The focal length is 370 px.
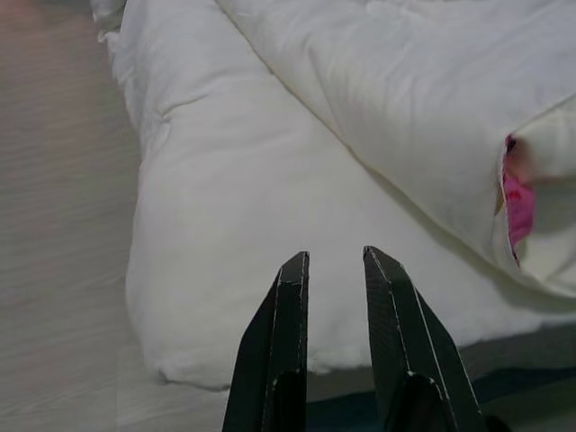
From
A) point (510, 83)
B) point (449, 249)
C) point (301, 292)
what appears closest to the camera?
point (301, 292)

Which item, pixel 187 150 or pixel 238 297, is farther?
pixel 187 150

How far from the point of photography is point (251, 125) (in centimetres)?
30.5

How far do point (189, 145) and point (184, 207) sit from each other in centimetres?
6.1

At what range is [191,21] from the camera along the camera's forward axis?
39.6 cm

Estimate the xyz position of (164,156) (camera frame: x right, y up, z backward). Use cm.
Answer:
(-10.6, 5.0, -30.9)

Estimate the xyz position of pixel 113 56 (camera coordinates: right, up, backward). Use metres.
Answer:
(-0.261, 0.237, -0.542)

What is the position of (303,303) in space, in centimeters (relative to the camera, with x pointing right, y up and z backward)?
(0.3, -2.0, -8.4)

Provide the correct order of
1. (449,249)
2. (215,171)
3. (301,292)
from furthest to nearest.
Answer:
(215,171) > (449,249) > (301,292)

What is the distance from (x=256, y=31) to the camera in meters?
0.356

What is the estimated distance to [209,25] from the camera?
387 mm

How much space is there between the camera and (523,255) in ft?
0.682

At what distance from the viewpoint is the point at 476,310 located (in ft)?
0.702

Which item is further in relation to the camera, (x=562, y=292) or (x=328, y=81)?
(x=328, y=81)

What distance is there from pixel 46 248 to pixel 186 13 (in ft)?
2.501

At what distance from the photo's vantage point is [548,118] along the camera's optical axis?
0.173 m

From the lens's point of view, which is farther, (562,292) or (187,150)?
(187,150)

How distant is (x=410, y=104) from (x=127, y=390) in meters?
0.768

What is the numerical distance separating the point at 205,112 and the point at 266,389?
292 millimetres

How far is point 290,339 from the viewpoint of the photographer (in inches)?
2.93

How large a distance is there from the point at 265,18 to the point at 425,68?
0.176m

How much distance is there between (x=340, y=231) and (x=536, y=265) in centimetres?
11.4

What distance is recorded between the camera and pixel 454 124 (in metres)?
0.199
